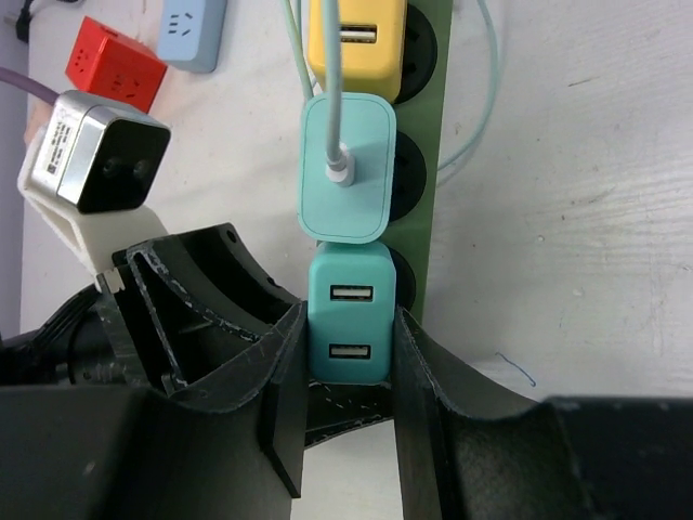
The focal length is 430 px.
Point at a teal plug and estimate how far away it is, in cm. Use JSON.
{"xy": [352, 278], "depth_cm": 12.6}
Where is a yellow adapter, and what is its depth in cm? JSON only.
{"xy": [371, 31], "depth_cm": 11.7}
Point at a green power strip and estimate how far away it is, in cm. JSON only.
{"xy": [419, 114], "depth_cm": 14.5}
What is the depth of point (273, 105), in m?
0.33
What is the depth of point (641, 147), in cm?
19.0
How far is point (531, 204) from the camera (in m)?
0.21
